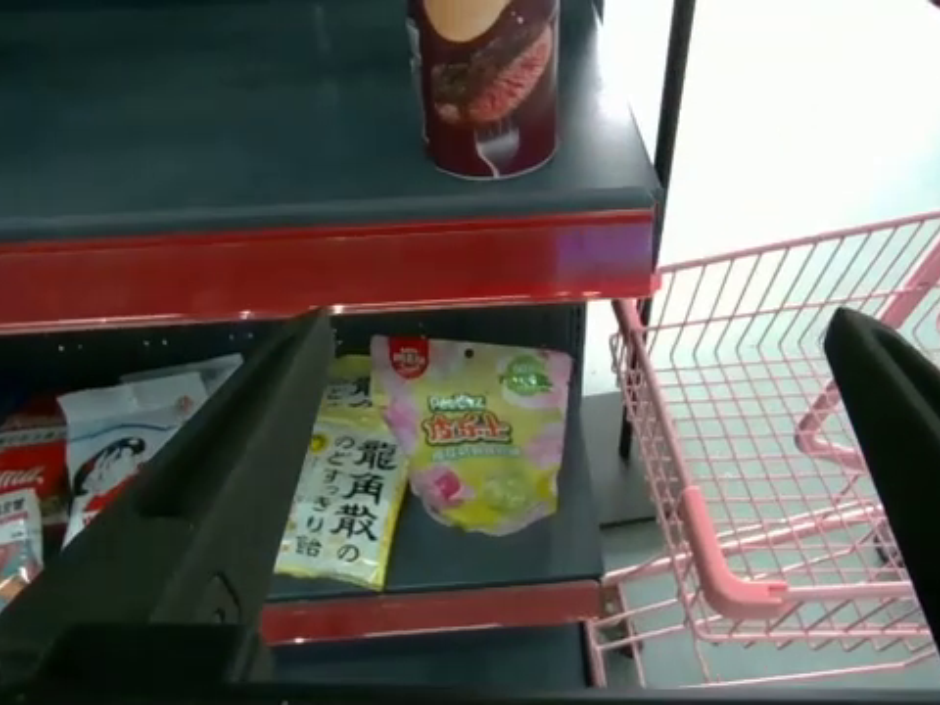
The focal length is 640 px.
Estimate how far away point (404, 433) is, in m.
0.56
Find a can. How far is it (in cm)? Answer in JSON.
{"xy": [482, 40], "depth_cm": 24.8}
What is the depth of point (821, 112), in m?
2.50
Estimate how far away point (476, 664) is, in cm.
91.7
